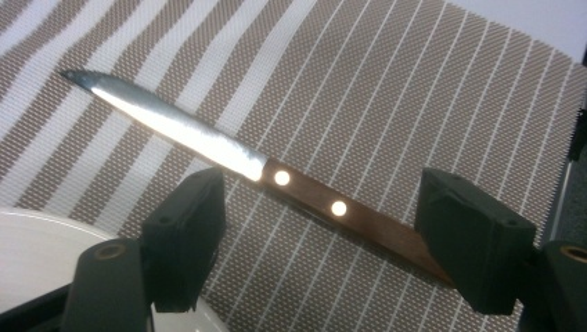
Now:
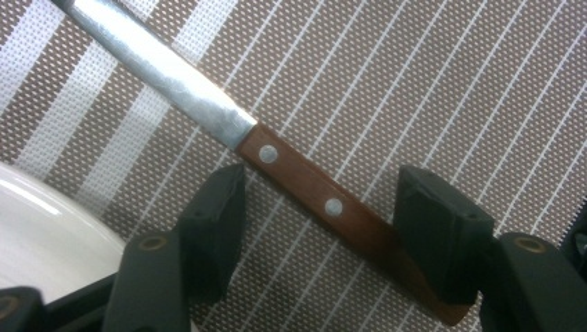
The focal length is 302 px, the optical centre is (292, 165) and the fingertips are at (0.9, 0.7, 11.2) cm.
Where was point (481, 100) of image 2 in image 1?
[449, 140]
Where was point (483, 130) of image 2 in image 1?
[456, 162]
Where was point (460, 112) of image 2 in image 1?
[435, 150]
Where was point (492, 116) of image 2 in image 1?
[460, 152]
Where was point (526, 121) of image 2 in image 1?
[487, 153]
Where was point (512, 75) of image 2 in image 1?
[469, 121]
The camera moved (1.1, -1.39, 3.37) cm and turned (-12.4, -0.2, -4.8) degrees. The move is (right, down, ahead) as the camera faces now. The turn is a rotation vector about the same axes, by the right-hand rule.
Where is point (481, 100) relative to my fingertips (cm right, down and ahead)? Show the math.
Same point in image 1: (449, 140)
Lens distortion: small
Corrected for the turn = (449, 140) rotated by (12.4, 0.2, 4.8) degrees = (461, 86)
Parallax in x = 461 - 481 = -20 px
Pixels from centre = 461 - 292 = 169 px
Depth = (focal length × move right - pixels from centre × move ahead) / parallax = (302 × 1.1 - 169 × 3.37) / (-20) = (332.2 - 569.53) / (-20) = -237.33 / (-20) = 11.9 cm
Right of the camera = (x - centre x) × depth / focal length = (481 - 292) × 11.9 / 302 = 7.4 cm
Down from the camera = (y - centre y) × depth / focal length = (100 - 165) × 11.9 / 302 = -2.6 cm
Offset = (right, down, depth) - fingertips = (7.4, -2.6, 11.9) - (0.9, 0.7, 11.2) = (6.5, -3.3, 0.7) cm
Between the fingers? no
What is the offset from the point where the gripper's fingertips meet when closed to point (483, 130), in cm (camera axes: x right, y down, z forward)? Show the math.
Same point in image 1: (456, 162)
Lens distortion: small
Corrected for the turn = (456, 162) rotated by (12.4, 0.2, 4.8) degrees = (463, 110)
Parallax in x = 463 - 483 = -20 px
Pixels from centre = 463 - 292 = 171 px
Depth = (focal length × move right - pixels from centre × move ahead) / parallax = (302 × 1.1 - 171 × 3.37) / (-20) = (332.2 - 576.27) / (-20) = -244.07 / (-20) = 12.2 cm
Right of the camera = (x - centre x) × depth / focal length = (483 - 292) × 12.2 / 302 = 7.7 cm
Down from the camera = (y - centre y) × depth / focal length = (130 - 165) × 12.2 / 302 = -1.4 cm
Offset = (right, down, depth) - fingertips = (7.7, -1.4, 12.2) - (0.9, 0.7, 11.2) = (6.8, -2.1, 1.0) cm
Between the fingers? no
